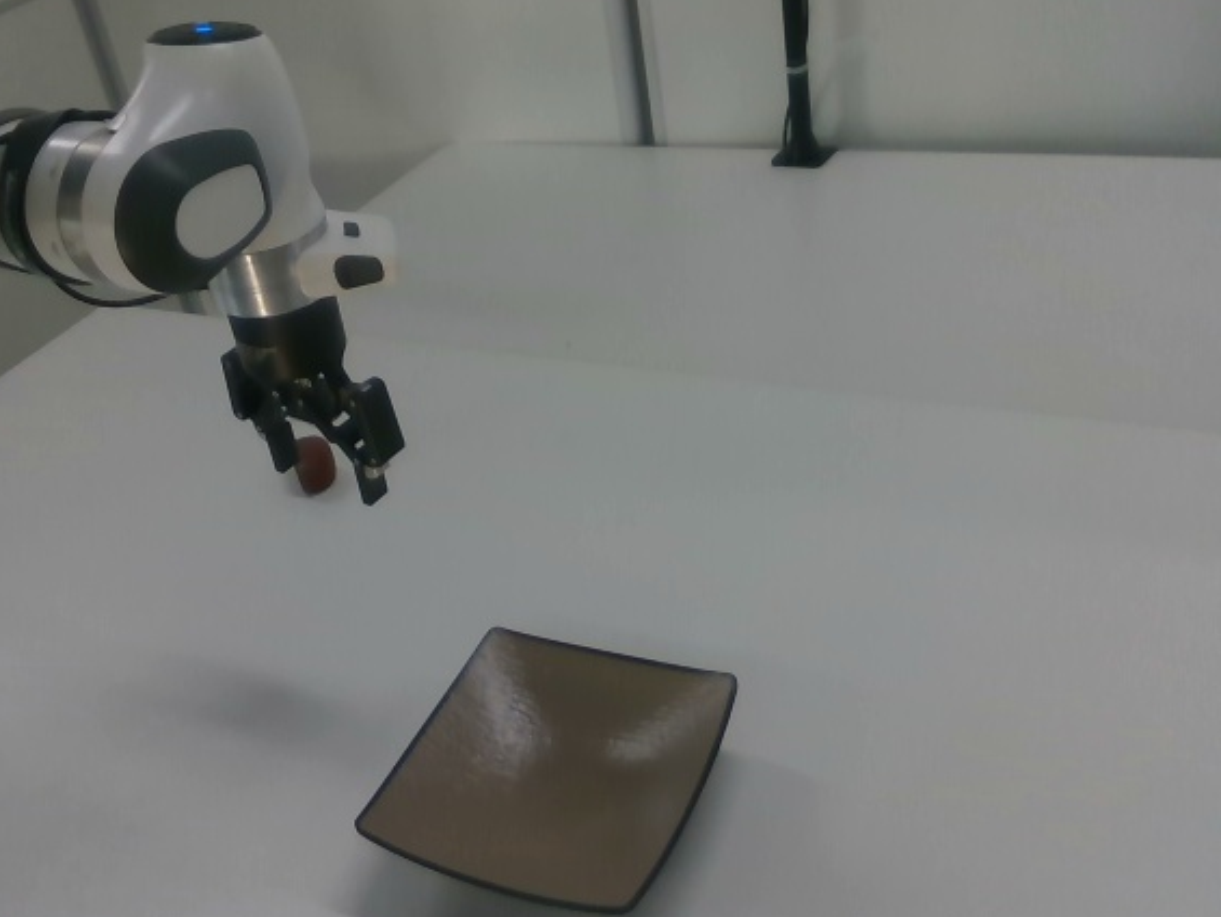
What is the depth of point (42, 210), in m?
0.76
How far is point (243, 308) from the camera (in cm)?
86.1
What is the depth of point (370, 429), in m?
0.91
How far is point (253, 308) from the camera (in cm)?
85.9
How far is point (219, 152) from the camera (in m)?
0.76
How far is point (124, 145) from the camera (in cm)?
74.0
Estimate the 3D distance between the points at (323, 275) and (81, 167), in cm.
17.3
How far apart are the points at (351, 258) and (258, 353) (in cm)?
9.5
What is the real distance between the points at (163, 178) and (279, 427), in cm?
30.0
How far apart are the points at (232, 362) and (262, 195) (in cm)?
20.2
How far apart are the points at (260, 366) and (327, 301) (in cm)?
6.4
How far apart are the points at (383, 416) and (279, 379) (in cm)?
7.5
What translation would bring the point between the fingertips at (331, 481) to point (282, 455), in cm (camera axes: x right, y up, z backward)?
-4.0, 1.9, -1.3
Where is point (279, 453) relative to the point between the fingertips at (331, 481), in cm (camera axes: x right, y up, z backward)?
-4.1, 2.1, -1.1
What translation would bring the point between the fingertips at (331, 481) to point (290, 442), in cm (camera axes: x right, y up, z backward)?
-3.4, 2.9, -1.7
